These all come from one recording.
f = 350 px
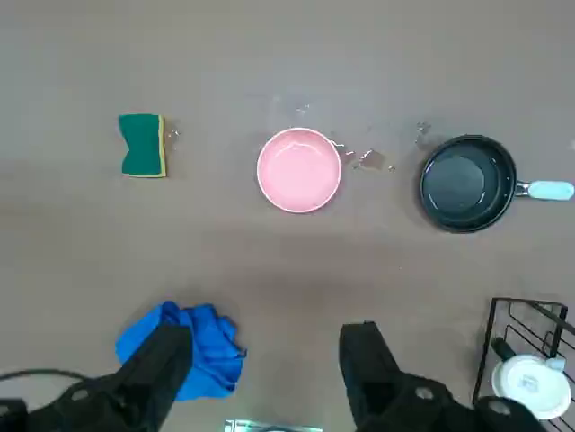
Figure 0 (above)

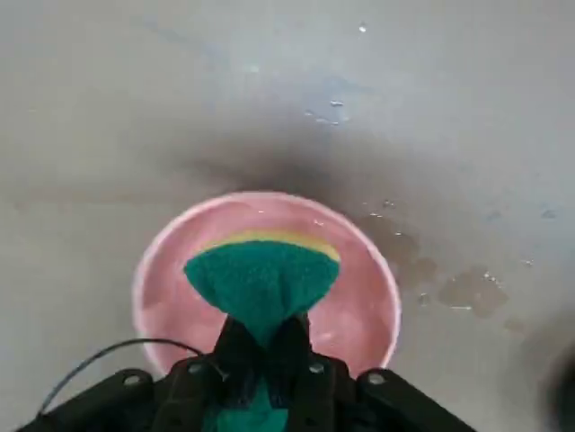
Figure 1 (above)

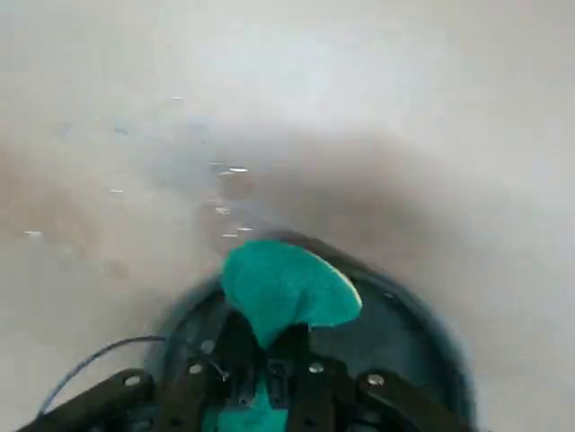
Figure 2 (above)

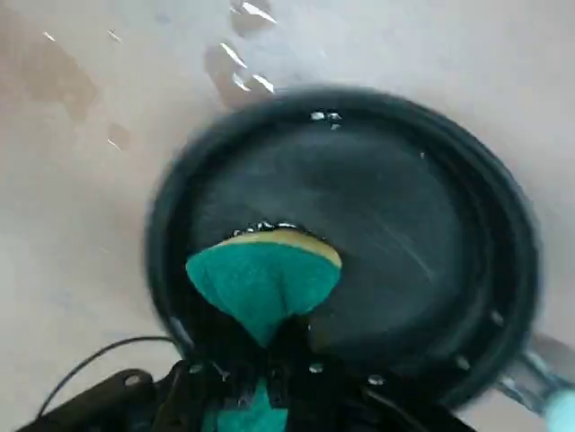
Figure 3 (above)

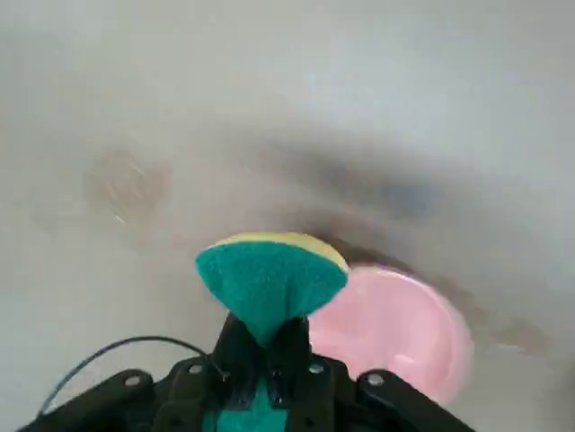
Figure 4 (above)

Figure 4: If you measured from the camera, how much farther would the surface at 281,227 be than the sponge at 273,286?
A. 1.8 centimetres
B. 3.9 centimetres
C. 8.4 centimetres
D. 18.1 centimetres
D
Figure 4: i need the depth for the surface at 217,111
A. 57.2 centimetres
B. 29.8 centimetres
B
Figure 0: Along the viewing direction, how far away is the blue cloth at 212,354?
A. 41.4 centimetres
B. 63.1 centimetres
B
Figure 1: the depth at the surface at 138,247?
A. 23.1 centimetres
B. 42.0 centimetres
A
